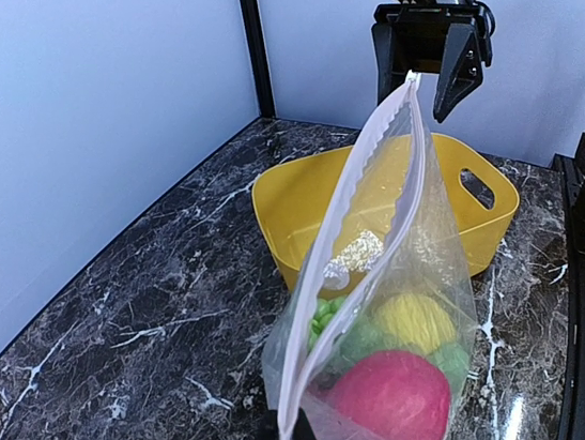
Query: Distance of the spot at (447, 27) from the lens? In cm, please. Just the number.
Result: 25.0
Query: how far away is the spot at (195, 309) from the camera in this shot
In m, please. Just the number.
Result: 0.466
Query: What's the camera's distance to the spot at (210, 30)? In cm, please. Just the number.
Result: 71.9
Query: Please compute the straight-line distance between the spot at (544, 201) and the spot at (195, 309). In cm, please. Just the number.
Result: 60.1
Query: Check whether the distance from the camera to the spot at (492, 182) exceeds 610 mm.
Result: No
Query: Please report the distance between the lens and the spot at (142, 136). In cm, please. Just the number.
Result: 63.9
